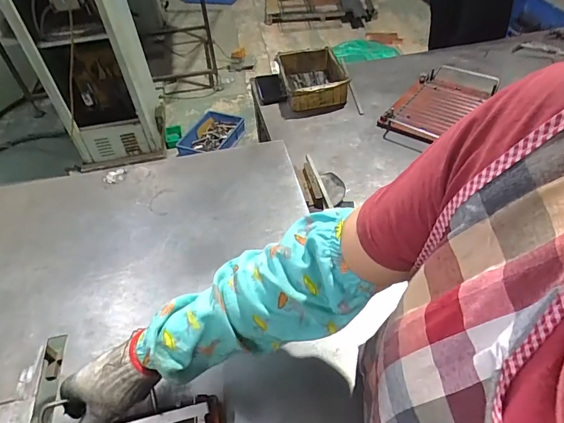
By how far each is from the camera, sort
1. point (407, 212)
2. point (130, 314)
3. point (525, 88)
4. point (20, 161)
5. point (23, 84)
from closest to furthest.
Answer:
point (525, 88) < point (407, 212) < point (130, 314) < point (20, 161) < point (23, 84)

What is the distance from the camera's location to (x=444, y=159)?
0.268 metres

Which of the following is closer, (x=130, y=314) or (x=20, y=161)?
(x=130, y=314)

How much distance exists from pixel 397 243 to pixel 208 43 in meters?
2.698

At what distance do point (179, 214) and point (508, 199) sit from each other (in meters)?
0.564

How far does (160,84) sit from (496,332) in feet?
8.222

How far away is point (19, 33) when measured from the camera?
1.576 meters

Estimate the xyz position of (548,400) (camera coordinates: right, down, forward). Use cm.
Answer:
(12.7, 9.0, 18.8)

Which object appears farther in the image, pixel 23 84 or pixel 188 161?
pixel 23 84

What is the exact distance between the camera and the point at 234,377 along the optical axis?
1.642 feet

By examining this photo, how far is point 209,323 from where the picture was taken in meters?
0.395

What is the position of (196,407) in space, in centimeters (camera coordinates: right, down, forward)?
(-9.4, 21.7, 43.9)

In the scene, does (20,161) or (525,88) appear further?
(20,161)

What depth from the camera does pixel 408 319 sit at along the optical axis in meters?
0.271

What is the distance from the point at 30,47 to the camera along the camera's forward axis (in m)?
1.581

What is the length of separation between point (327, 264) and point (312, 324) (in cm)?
7.7

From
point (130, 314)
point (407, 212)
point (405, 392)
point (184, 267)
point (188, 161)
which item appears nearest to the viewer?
point (405, 392)

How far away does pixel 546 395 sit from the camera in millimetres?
188

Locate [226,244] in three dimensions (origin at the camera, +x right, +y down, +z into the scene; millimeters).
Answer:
(-92, 54, 649)

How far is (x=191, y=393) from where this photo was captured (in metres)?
0.485

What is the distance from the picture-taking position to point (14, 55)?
2247mm

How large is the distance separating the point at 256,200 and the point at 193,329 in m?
0.342
